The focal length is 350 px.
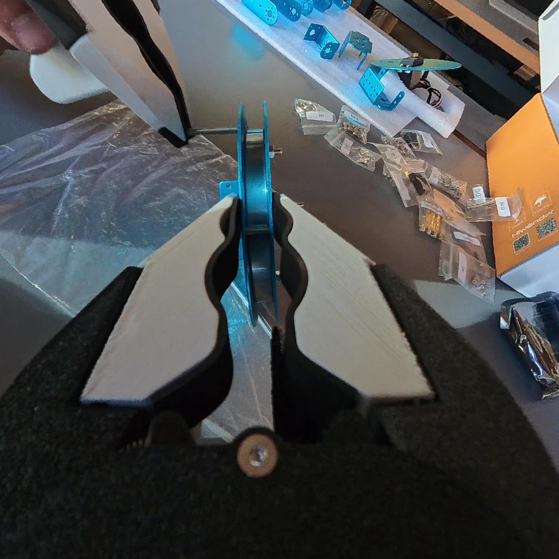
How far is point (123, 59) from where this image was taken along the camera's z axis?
0.457 ft

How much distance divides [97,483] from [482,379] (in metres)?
0.07

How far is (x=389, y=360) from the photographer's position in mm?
74

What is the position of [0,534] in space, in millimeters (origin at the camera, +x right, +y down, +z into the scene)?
(-36, 32, 47)

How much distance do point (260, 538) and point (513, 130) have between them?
1.848ft

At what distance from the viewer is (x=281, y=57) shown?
0.41 m

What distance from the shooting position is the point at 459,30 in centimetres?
112.9

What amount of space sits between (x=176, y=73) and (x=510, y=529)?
0.20 metres

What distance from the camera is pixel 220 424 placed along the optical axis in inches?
7.56

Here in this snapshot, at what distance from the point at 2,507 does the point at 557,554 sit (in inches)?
2.97

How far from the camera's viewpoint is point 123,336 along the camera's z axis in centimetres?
7.6

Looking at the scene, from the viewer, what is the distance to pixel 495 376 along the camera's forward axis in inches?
2.85

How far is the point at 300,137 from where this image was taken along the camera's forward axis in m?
0.34

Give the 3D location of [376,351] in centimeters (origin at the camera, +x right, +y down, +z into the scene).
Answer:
(2.0, 1.4, 7.5)

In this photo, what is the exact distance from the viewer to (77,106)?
24.9cm

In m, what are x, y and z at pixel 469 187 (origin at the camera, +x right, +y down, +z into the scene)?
(0.226, -0.113, 0.418)
